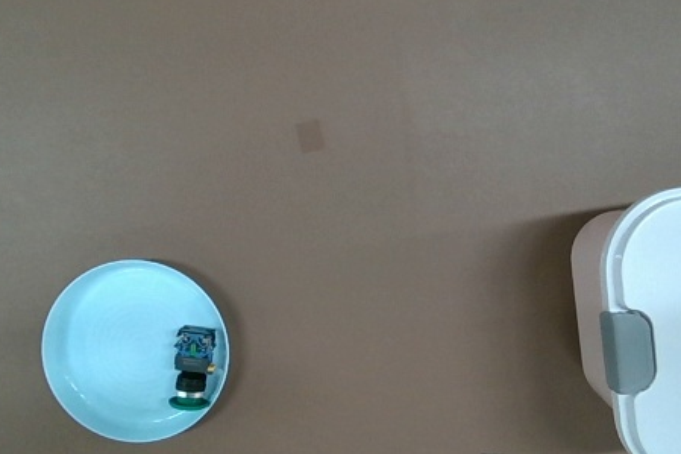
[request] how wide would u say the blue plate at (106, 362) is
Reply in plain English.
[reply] Side to side, the width of the blue plate at (106, 362) is about 18.7 centimeters.
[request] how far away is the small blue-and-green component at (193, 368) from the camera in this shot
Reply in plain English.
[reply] The range from the camera to the small blue-and-green component at (193, 368) is 57.2 centimeters.
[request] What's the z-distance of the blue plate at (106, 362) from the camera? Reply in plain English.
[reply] The blue plate at (106, 362) appears at a camera distance of 59.9 centimeters.
